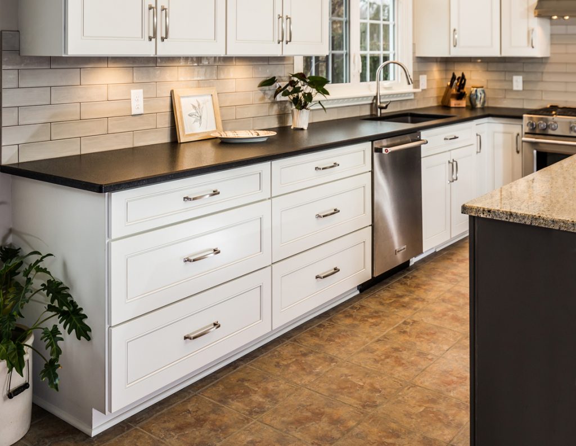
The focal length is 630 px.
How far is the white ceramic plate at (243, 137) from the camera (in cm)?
315.0
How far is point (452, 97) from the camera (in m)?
5.422
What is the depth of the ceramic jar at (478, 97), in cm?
530.1
